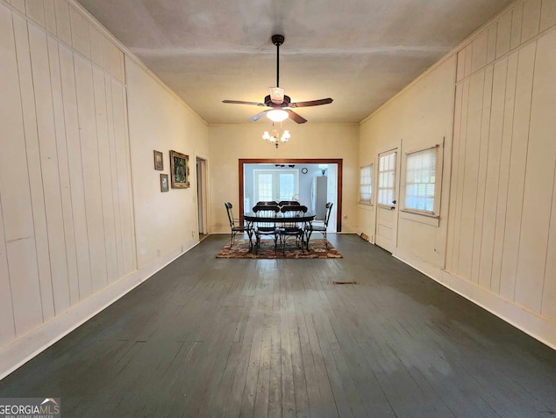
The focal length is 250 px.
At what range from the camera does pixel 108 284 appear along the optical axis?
259cm

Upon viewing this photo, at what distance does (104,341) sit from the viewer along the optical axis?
196 cm

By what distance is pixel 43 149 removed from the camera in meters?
1.88

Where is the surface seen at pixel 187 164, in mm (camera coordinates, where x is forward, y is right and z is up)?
(4907, -1791, 874)

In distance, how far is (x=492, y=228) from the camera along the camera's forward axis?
2.42 metres

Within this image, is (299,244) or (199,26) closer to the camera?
(199,26)

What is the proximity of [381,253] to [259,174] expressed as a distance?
19.6 ft

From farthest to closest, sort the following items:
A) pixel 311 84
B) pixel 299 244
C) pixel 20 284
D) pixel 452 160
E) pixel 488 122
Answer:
pixel 299 244 → pixel 311 84 → pixel 452 160 → pixel 488 122 → pixel 20 284

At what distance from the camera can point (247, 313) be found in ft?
7.84

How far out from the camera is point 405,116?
4.12m

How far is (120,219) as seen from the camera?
282 centimetres

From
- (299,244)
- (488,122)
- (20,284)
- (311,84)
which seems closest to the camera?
(20,284)

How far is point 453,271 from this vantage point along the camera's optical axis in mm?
2956

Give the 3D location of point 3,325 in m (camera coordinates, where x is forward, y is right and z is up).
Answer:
(1.60, -1.75, -0.74)

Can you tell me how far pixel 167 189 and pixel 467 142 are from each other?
4091 millimetres

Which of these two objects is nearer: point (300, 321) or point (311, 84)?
point (300, 321)

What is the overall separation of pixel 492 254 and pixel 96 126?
407 centimetres

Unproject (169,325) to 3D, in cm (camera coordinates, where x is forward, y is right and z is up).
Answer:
(220, -95, -102)

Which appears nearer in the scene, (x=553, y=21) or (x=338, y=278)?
(x=553, y=21)

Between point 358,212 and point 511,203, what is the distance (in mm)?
4376

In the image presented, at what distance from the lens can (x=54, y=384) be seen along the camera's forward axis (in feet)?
5.01

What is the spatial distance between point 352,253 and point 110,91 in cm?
426

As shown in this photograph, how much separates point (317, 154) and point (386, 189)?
2166 millimetres
